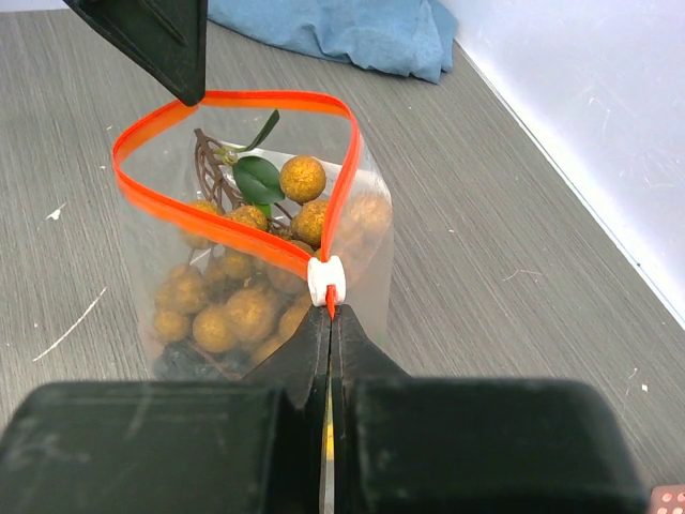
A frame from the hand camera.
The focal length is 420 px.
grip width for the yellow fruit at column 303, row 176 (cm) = 2.6
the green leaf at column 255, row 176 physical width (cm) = 2.7
